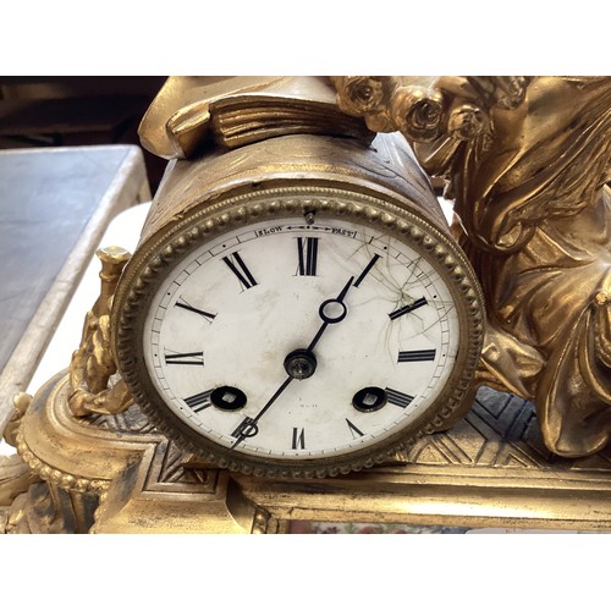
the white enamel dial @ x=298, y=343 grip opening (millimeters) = 90
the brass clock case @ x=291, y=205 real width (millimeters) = 100
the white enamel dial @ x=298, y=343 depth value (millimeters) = 302
